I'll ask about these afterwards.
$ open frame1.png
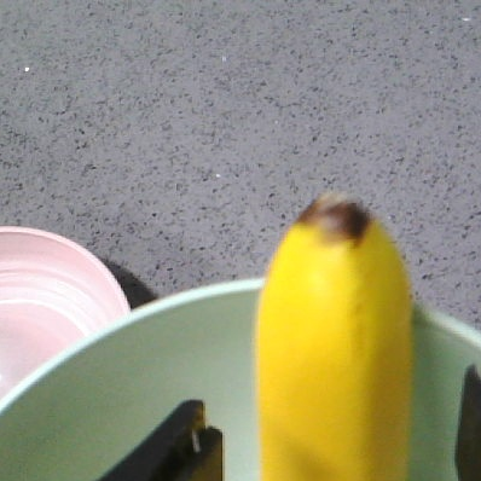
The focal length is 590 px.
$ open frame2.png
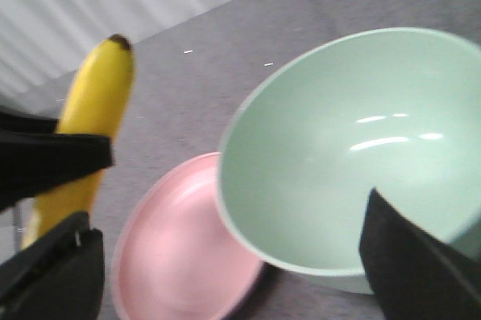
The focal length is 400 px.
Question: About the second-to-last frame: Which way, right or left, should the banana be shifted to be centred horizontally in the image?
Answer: left

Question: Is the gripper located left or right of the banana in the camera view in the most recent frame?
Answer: right

